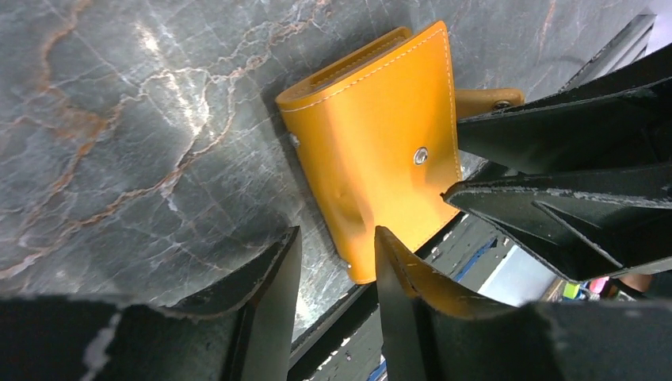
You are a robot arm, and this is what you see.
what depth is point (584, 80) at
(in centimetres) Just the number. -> 36.1
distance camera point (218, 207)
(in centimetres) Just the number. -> 12.2
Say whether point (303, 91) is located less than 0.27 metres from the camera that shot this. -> yes
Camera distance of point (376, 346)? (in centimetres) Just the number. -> 23.7
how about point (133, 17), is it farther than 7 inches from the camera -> no
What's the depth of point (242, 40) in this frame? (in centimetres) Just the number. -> 10.9
